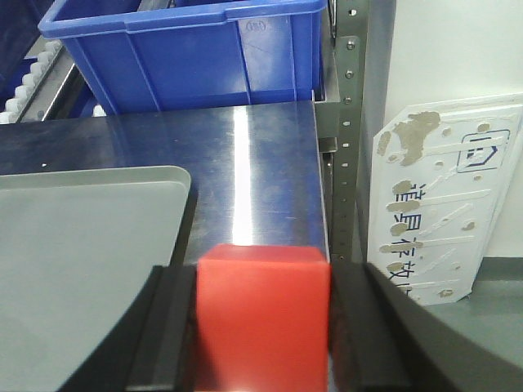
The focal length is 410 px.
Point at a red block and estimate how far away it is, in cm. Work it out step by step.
Location: (262, 296)
Edge pixels: (196, 317), (327, 321)
Apparent size = sqrt((327 - 196)^2 + (321 - 317)^2) = 131 px
Real size ≈ 3.2 cm
Depth = focal length * real size / apparent size = 410 * 3.2 / 131 = 10.0 cm
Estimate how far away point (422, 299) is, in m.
1.20
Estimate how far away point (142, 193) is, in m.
0.46
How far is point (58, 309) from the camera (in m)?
0.36
